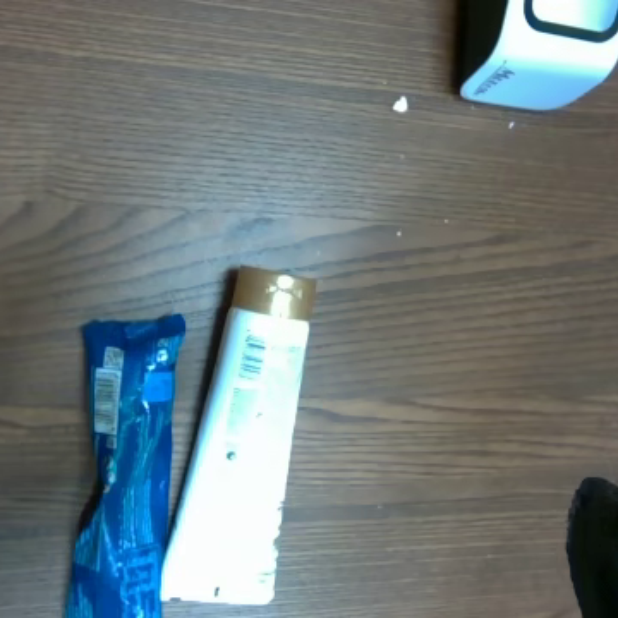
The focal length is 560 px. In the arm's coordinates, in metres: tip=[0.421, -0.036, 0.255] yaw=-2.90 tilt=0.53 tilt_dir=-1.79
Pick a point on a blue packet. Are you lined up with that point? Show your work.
Blue packet: at (133, 349)
Going straight down, the gripper lands at: (167, 373)
Offset right in the picture ~ -0.019 m
Offset up in the picture ~ 0.014 m
Picture right, in the arm's axes = (cos(yaw), sin(yaw)) = (cos(-2.90), sin(-2.90)) = (-0.971, -0.239)
Picture up, in the arm's axes = (-sin(yaw), cos(yaw)) = (0.239, -0.971)
Move = offset right * picture right + offset up * picture up = -0.019 * (-0.971, -0.239) + 0.014 * (0.239, -0.971) = (0.022, -0.009) m
Target = tip + move = (0.421, -0.036) + (0.022, -0.009) = (0.443, -0.045) m
Length of the move = sqrt(0.022**2 + (-0.009)**2) = 0.024 m
Lined up (within 0.02 m)? 0.024 >= 0.02, so no
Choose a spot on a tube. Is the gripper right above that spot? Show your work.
Tube: at (220, 558)
Going straight down, the gripper lands at: (167, 373)
Offset right in the picture ~ 0.034 m
Offset up in the picture ~ -0.116 m
Picture right, in the arm's axes = (cos(yaw), sin(yaw)) = (cos(-2.90), sin(-2.90)) = (-0.971, -0.239)
Picture up, in the arm's axes = (-sin(yaw), cos(yaw)) = (0.239, -0.971)
Move = offset right * picture right + offset up * picture up = 0.034 * (-0.971, -0.239) + (-0.116) * (0.239, -0.971) = (-0.061, 0.105) m
Target = tip + move = (0.421, -0.036) + (-0.061, 0.105) = (0.360, 0.069) m
Length of the move = sqrt((-0.061)**2 + 0.105**2) = 0.121 m
Lined up (within 0.02 m)? 0.121 >= 0.02, so no
